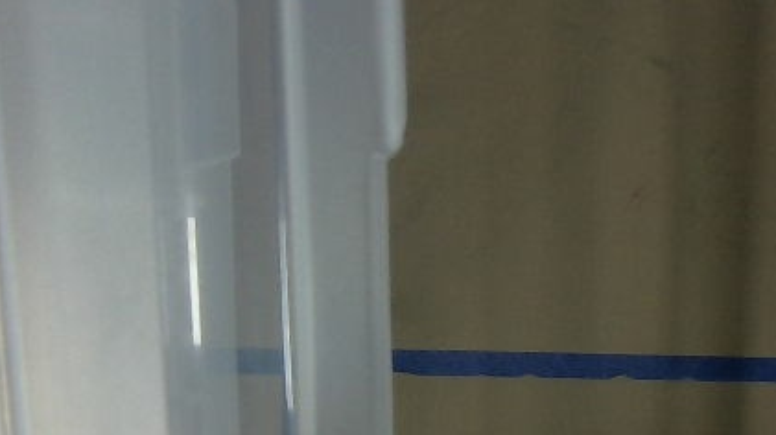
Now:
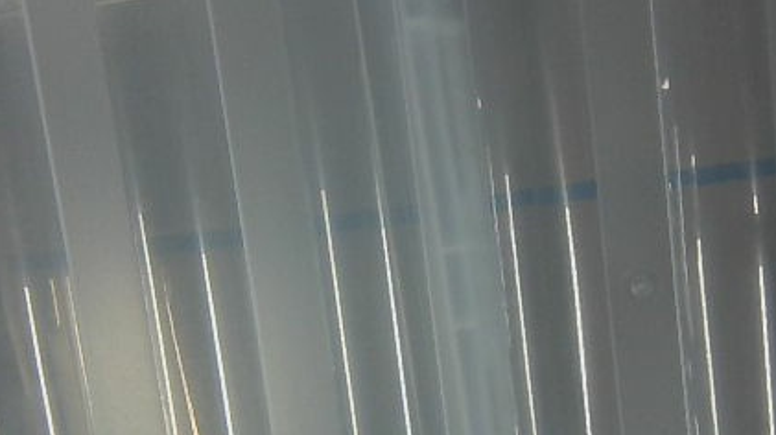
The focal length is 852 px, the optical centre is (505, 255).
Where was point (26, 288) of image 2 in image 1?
out of view
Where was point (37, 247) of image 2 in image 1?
out of view
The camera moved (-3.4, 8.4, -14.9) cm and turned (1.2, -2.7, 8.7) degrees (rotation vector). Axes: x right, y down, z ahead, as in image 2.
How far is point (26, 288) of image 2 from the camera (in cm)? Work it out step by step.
Same point in image 1: out of view, so can't triangulate
Depth by eye ≈ 46.7 cm
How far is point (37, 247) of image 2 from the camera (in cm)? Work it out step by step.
Same point in image 1: out of view, so can't triangulate
Depth by eye ≈ 46.5 cm
